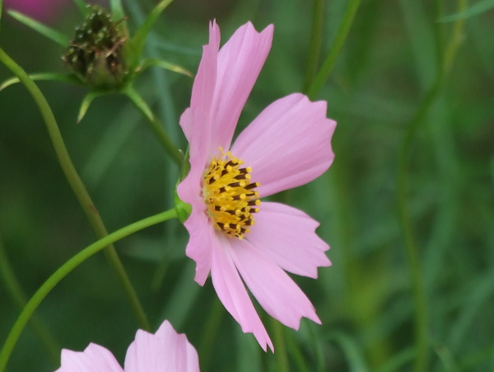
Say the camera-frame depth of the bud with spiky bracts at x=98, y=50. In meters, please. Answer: About 0.216 m.
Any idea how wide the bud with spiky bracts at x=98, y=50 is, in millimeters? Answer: Something like 16 mm.
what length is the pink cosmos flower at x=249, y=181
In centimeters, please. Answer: Probably 6.6 cm.
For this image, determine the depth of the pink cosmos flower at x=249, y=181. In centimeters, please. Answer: It's 24.3 cm away.
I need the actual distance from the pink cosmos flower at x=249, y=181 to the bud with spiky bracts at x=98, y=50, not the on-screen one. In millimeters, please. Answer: roughly 47 mm
